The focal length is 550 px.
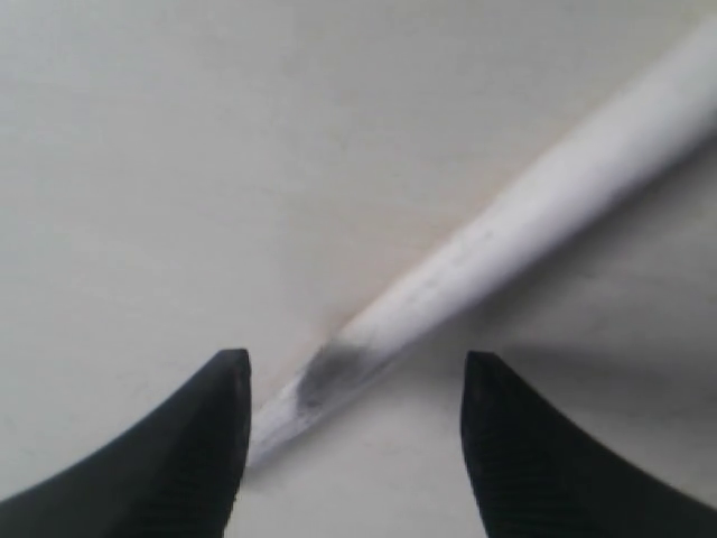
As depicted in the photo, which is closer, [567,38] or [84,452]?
[567,38]

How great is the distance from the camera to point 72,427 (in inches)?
7.22

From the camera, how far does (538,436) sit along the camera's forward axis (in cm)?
8.4

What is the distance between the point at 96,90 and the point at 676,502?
0.386 ft

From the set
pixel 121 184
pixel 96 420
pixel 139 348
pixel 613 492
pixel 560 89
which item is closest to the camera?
pixel 613 492

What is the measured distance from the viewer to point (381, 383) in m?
0.140

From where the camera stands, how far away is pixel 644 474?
7.4cm

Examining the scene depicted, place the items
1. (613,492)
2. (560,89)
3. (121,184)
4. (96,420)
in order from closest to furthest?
(613,492), (560,89), (121,184), (96,420)

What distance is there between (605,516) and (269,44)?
86 mm

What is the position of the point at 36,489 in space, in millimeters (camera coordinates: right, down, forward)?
(-39, 30, 68)

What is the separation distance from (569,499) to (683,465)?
0.085 metres

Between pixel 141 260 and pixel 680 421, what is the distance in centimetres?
13.0

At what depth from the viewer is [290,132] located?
10.7 cm

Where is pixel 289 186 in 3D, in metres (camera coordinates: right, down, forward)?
(-0.014, -0.012, 0.113)

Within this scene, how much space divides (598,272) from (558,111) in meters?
0.034

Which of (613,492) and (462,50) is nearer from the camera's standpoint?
(613,492)

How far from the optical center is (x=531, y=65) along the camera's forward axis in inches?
3.56

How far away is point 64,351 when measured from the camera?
16.1 centimetres

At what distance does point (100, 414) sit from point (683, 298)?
16.5cm

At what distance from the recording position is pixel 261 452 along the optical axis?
5.78 inches

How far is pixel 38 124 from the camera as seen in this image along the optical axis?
11.9 cm

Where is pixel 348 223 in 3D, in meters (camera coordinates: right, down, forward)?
(-0.001, -0.004, 0.115)

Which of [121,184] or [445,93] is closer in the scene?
[445,93]
